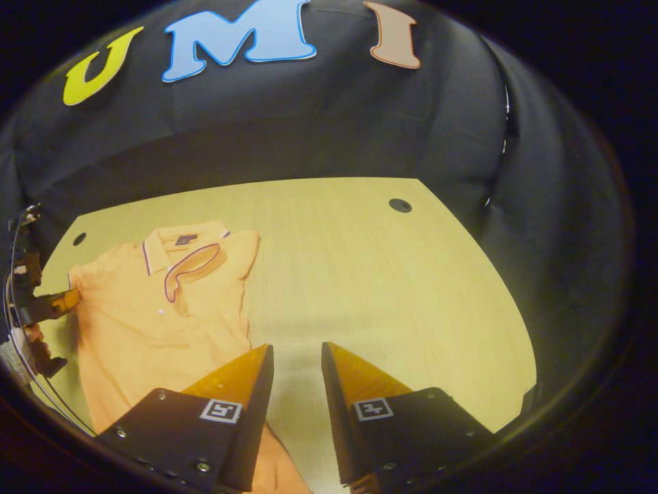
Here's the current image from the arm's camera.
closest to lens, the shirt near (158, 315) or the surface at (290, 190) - the shirt near (158, 315)
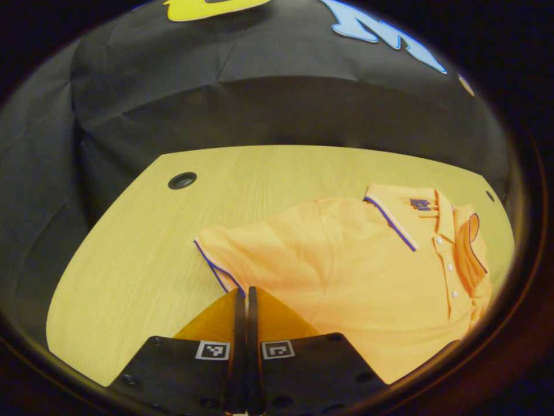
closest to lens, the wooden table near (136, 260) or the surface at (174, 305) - the surface at (174, 305)
